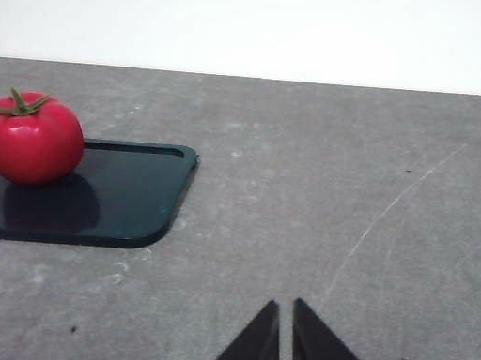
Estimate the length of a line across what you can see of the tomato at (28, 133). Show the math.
Actual size ≈ 8.2 cm
Endpoints: (2, 97), (59, 176)
Apparent size = √((59 − 2)² + (176 − 97)²) = 97 px
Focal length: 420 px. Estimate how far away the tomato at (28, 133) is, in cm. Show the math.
Depth = focal length × actual size / apparent size = 420 × 8.2 / 97 = 35.5 cm
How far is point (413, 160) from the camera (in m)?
0.476
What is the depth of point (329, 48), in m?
0.663
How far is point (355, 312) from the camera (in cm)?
27.8
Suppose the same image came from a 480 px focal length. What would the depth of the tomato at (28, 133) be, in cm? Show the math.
Depth = focal length × actual size / apparent size = 480 × 8.2 / 97 = 40.6 cm
